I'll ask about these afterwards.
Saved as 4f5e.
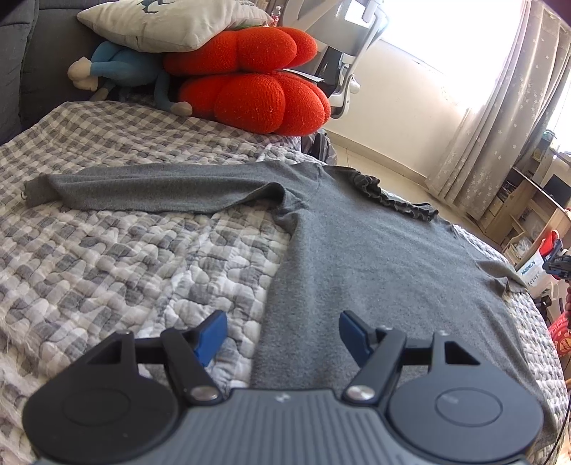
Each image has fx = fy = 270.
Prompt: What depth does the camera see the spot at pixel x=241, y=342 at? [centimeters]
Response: 15.7

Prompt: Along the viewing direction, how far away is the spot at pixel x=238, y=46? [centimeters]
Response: 40.5

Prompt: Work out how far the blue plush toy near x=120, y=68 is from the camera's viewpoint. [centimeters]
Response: 37.3

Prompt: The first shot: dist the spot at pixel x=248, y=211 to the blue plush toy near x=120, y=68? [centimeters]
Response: 45.8

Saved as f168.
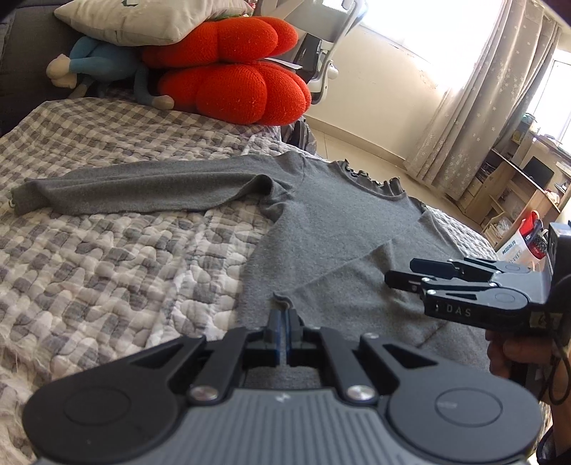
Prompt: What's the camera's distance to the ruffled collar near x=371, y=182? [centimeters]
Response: 43.3

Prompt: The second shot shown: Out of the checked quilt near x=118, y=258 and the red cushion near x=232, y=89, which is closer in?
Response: checked quilt

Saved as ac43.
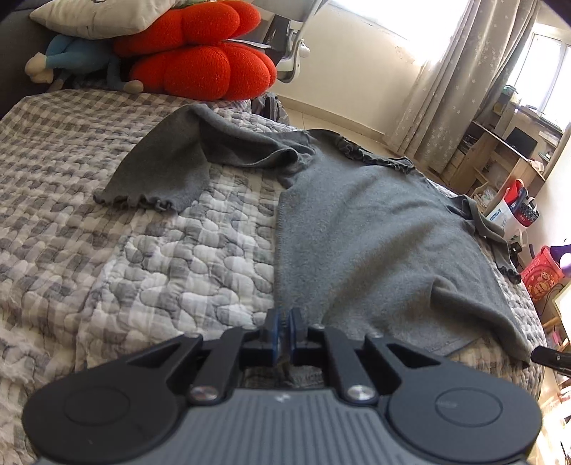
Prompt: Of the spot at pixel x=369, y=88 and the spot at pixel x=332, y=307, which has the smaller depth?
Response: spot at pixel x=332, y=307

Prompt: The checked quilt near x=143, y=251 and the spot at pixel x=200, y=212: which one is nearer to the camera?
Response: checked quilt near x=143, y=251

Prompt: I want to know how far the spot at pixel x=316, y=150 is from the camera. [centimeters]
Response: 39.9

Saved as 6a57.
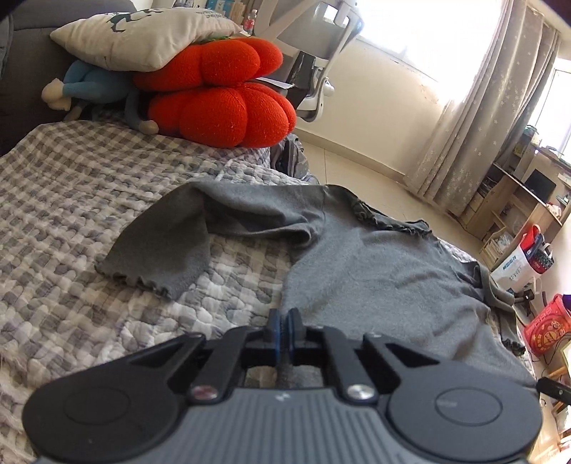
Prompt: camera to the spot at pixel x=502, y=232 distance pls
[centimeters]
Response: 163.5

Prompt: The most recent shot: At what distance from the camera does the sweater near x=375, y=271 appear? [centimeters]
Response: 33.6

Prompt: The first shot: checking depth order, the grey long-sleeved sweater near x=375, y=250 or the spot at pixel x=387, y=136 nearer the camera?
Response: grey long-sleeved sweater near x=375, y=250

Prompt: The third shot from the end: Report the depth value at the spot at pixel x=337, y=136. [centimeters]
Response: 216.0

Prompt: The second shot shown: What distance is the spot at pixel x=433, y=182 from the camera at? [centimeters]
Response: 210.2

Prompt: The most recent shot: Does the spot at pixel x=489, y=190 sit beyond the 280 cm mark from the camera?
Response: no

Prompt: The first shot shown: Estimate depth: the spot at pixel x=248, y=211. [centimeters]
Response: 26.8

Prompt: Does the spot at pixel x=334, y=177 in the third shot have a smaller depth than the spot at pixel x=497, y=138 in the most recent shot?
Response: yes

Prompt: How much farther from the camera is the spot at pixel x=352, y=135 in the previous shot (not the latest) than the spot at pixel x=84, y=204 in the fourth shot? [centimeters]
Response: 181.5

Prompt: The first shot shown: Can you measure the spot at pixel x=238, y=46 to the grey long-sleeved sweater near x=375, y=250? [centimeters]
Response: 46.0

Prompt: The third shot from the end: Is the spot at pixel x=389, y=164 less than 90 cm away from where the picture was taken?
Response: no

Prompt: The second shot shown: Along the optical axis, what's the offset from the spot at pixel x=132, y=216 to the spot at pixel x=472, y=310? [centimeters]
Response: -7.6

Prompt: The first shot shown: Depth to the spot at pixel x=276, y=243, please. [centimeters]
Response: 24.4

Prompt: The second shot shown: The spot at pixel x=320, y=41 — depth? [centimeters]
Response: 83.5

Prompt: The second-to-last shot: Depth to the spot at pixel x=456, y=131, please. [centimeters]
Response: 185.6

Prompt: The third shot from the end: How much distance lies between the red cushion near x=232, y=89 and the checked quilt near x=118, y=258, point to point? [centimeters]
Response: 37.9

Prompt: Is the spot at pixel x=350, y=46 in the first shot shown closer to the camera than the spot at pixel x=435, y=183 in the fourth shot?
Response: yes

